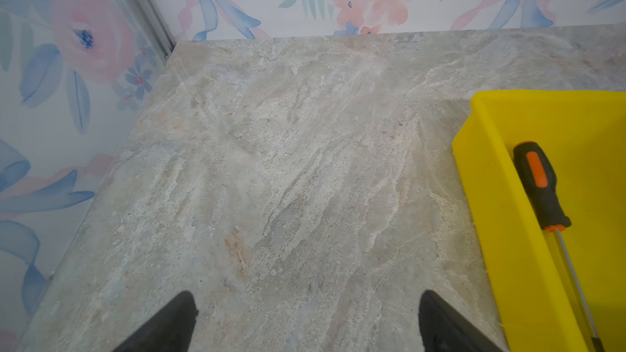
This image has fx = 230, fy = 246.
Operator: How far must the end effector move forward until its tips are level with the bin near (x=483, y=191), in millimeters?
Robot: 139 millimeters
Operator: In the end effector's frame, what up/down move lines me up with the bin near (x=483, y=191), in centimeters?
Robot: down: 3.8 centimeters
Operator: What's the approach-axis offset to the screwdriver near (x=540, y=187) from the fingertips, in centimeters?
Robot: 14.8 centimeters
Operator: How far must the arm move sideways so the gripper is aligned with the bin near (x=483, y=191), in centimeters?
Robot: right: 18.2 centimeters
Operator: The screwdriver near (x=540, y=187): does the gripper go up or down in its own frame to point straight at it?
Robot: down
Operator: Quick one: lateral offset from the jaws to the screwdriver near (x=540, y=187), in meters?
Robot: right: 0.251 meters
